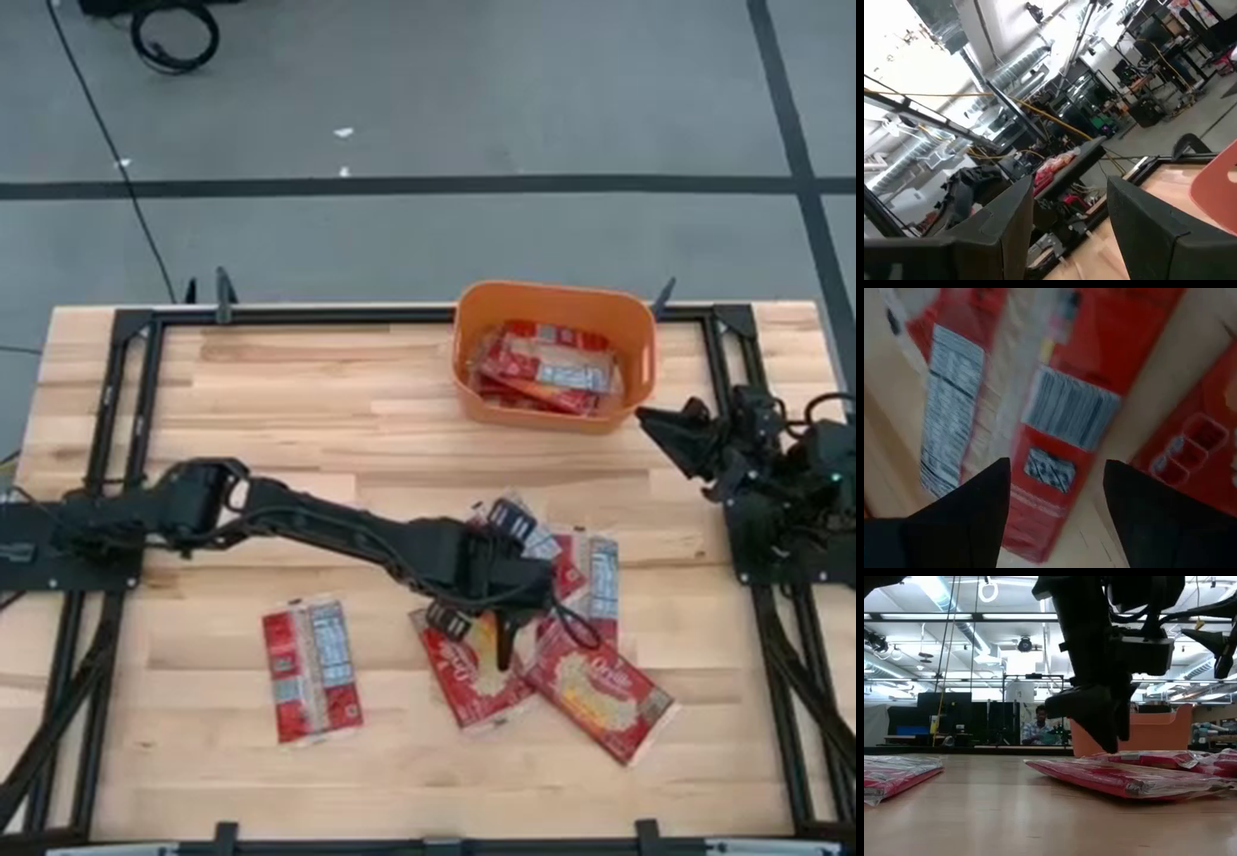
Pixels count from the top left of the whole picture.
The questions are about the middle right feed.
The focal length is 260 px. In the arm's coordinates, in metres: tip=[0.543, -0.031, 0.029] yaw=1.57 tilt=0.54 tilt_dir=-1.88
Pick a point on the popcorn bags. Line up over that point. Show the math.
Popcorn bags: pixel (1069, 400)
Going straight down, the gripper lands at: (1071, 463)
Gap right in the image ≈ 0.000 m
Gap up in the image ≈ 0.030 m
Image right, in the arm's axes = (cos(yaw), sin(yaw)) = (cos(1.57), sin(1.57)) = (0.001, 1.000)
Image up, in the arm's axes = (-sin(yaw), cos(yaw)) = (-1.000, 0.001)
Move = gap right * image right + gap up * image up = 0.000 * (0.001, 1.000) + 0.030 * (-1.000, 0.001) = (-0.030, 0.000) m
Goal = tip + move = (0.543, -0.031) + (-0.030, 0.000) = (0.513, -0.031) m
Distance to move = sqrt((-0.030)^2 + 0.000^2) = 0.030 m
Lined up already (within 0.02 m)? 0.030 >= 0.02, so no
